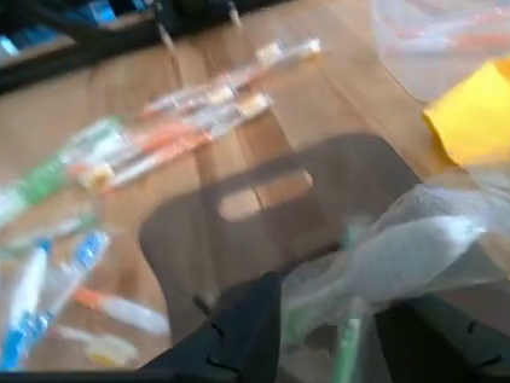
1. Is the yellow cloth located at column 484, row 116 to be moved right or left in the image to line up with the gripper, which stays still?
left
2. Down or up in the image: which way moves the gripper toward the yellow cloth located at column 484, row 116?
up
